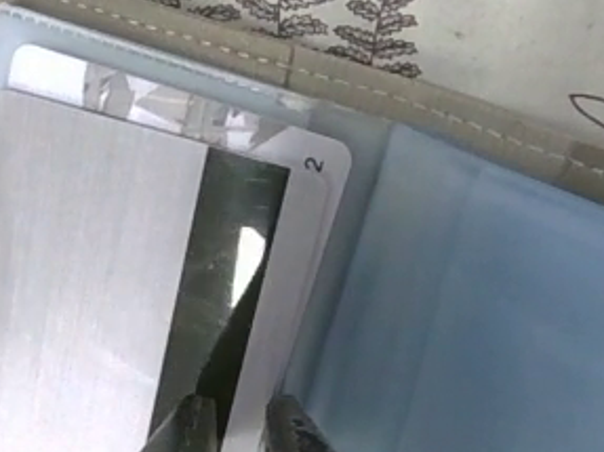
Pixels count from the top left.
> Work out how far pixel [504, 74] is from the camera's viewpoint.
5.2 in
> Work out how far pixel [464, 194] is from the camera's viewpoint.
5.3 in
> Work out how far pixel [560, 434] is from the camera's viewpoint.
5.1 in
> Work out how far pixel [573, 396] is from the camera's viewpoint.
5.1 in
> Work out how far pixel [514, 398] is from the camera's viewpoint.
5.2 in
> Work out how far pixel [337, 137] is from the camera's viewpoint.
5.5 in
